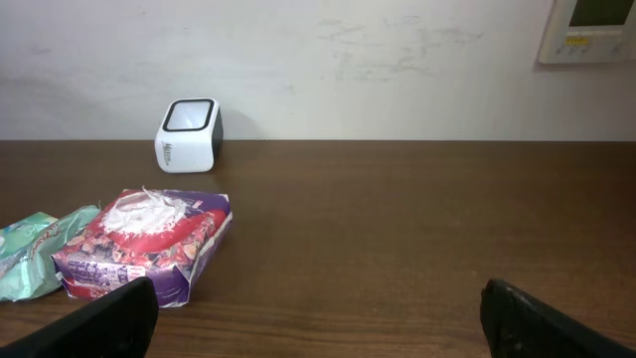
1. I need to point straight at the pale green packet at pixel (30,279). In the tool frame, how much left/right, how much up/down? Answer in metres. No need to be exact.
0.25 m left / 0.13 m down
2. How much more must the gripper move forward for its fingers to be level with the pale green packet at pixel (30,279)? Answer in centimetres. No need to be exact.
15 cm
